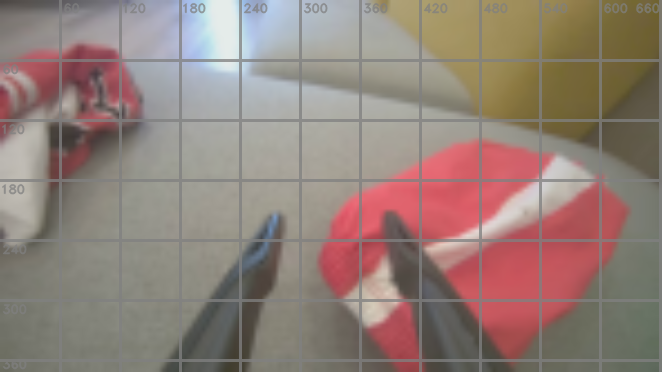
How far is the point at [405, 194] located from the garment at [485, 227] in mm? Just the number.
52
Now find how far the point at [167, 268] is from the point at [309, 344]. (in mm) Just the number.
93
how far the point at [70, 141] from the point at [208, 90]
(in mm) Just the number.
151
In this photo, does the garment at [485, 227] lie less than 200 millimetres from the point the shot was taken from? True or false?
True.
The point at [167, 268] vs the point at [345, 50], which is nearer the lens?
point at [167, 268]
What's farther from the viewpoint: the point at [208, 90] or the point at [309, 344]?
point at [208, 90]
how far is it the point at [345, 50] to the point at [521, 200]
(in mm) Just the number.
543
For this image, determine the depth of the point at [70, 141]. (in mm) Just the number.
172
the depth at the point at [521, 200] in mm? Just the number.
169
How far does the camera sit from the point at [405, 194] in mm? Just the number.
165
